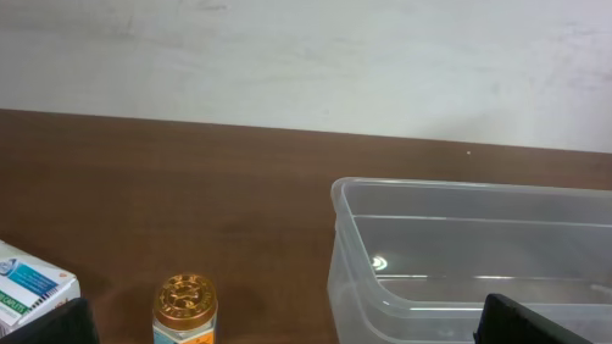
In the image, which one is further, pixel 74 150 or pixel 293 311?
pixel 74 150

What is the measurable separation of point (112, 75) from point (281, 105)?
25.0 centimetres

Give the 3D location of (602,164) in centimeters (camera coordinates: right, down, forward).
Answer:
(50.5, -1.3, 68.6)

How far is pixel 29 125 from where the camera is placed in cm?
53.1

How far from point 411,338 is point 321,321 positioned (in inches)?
3.99

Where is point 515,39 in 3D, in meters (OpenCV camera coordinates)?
(0.320, -0.203, 0.617)

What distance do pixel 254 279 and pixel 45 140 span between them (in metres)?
0.361

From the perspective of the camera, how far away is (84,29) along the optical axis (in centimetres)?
53.1

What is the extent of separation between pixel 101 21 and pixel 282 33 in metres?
0.247

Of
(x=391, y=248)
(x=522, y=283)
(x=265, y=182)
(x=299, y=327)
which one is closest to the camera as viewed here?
(x=299, y=327)

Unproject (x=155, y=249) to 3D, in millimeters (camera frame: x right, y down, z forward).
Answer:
(-137, 71, 355)

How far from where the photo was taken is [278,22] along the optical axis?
1.839ft

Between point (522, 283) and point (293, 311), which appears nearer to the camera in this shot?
point (293, 311)

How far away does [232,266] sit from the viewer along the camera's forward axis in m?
0.350

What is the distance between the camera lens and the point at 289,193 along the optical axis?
471mm

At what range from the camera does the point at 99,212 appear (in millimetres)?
389

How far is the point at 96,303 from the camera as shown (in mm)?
293

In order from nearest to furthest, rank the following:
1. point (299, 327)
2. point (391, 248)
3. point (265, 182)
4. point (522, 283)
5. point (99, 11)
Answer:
point (299, 327) → point (391, 248) → point (522, 283) → point (265, 182) → point (99, 11)

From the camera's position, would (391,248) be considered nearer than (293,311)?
No

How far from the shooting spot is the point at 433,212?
0.337m

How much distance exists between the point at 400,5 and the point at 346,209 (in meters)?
0.410

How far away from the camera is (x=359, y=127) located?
0.652 metres

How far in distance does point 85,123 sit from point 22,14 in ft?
0.525
